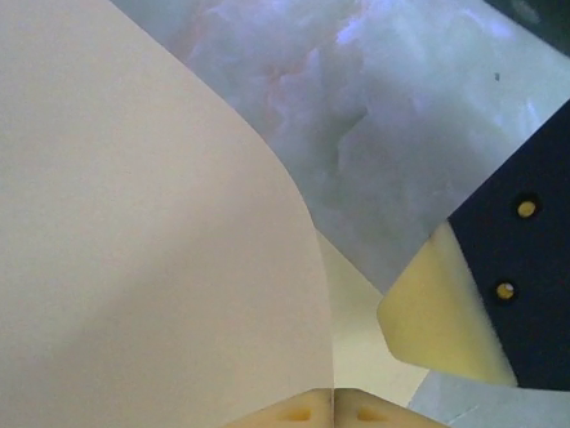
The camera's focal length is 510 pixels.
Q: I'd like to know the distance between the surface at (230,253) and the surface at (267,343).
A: approx. 2.8 centimetres
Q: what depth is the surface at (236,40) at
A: approx. 17.1 centimetres
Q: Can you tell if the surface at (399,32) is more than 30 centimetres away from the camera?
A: no
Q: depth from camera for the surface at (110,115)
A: approx. 14.8 centimetres
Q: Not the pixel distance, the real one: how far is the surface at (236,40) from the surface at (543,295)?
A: approx. 12.5 centimetres
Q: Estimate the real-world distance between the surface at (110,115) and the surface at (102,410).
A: approx. 7.9 centimetres
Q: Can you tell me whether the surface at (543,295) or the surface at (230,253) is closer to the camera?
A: the surface at (543,295)
